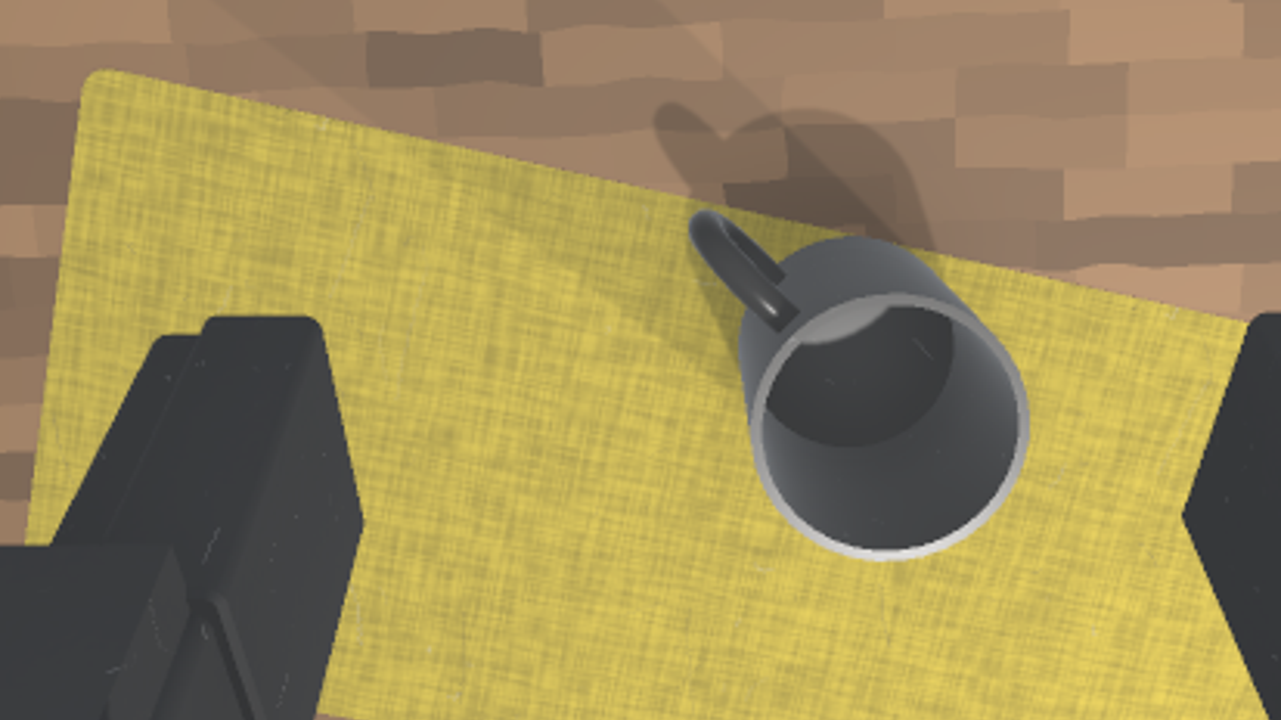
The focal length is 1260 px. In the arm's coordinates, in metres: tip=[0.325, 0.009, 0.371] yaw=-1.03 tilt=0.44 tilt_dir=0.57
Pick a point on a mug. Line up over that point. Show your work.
Mug: at (870, 392)
Where the gripper would land: (716, 130)
Gap right in the picture ≈ 0.052 m
Gap up in the picture ≈ -0.087 m
Picture right, in the arm's axes = (cos(yaw), sin(yaw)) = (cos(-1.03), sin(-1.03)) = (0.515, -0.857)
Picture up, in the arm's axes = (-sin(yaw), cos(yaw)) = (0.857, 0.515)
Move = gap right * picture right + gap up * picture up = 0.052 * (0.515, -0.857) + (-0.087) * (0.857, 0.515) = (-0.048, -0.089) m
Goal = tip + move = (0.325, 0.009) + (-0.048, -0.089) = (0.277, -0.080) m
Distance to move = sqrt((-0.048)^2 + (-0.089)^2) = 0.101 m
Lined up before the move (within 0.02 m)? 0.101 >= 0.02, so no
